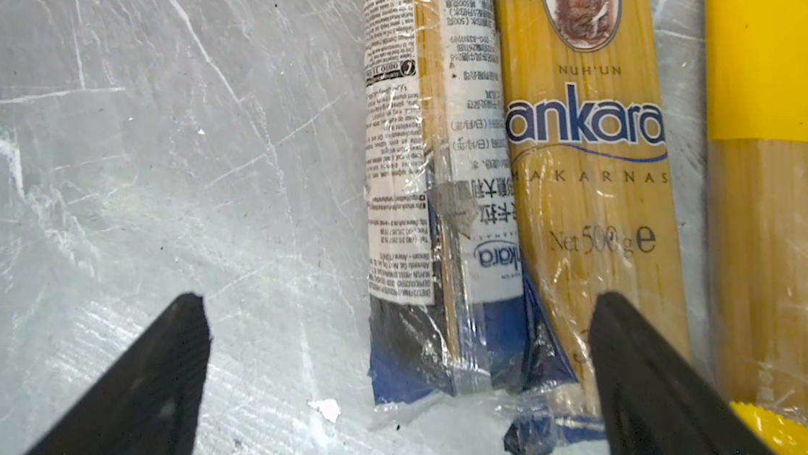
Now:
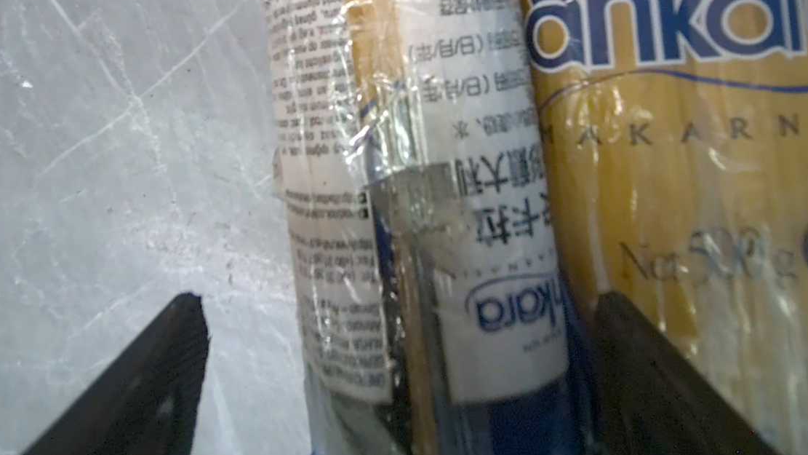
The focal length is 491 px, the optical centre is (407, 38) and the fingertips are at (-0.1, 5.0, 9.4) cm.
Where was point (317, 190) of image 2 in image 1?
[396, 194]
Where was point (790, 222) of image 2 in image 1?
[630, 225]
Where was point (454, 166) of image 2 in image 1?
[470, 182]
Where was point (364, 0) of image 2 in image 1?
[429, 97]
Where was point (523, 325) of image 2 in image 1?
[501, 265]
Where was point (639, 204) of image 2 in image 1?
[559, 211]
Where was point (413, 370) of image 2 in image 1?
[446, 285]
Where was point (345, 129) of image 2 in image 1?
[416, 162]
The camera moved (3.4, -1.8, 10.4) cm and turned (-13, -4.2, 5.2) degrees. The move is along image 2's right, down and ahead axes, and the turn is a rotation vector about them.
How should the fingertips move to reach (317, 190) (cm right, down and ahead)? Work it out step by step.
In image 1: (396, 194)
Lens distortion: small
Without the rotation = (396, 194) rotated by (13, 4.2, -5.2) degrees = (440, 77)
Disparity in x = 440 - 317 = 123 px
Pixels from centre = 440 - 407 = 33 px
Depth = (focal length * move right - pixels from centre * move ahead) / disparity = (491 * 3.4 - 33 * 10.4) / 123 = (1669.4 - 343.2) / 123 = 1326.2 / 123 = 10.8 cm
Right of the camera ≈ -2.0 cm
Down from the camera ≈ 3.1 cm
From the fingertips = (right, down, depth) - fingertips = (-2.0, 3.1, 10.8) - (-0.1, 5.0, 9.4) = (-1.9, -1.9, 1.4) cm
Between the fingers? no
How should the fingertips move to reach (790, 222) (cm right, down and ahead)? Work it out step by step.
In image 1: (630, 225)
Lens distortion: small, but non-square pixels can throw off triangulation
Estimated depth ≈ 9.7 cm
Right of the camera ≈ 7.6 cm
Down from the camera ≈ 3.4 cm
From the fingertips = (right, down, depth) - fingertips = (7.6, 3.4, 9.7) - (-0.1, 5.0, 9.4) = (7.7, -1.6, 0.3) cm
Between the fingers? no
